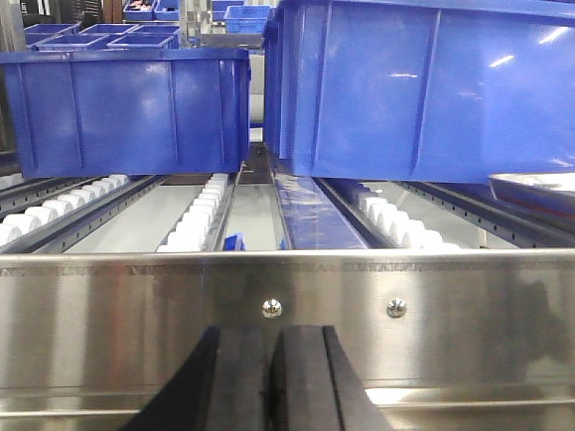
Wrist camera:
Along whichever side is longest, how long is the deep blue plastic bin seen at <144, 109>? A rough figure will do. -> The actual length of the deep blue plastic bin seen at <144, 109> is close to 335mm.
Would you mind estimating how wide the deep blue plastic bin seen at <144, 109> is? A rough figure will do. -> The real width of the deep blue plastic bin seen at <144, 109> is roughly 168mm.
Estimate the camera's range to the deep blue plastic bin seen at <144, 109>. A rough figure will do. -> The camera sees the deep blue plastic bin seen at <144, 109> at a depth of 690mm.
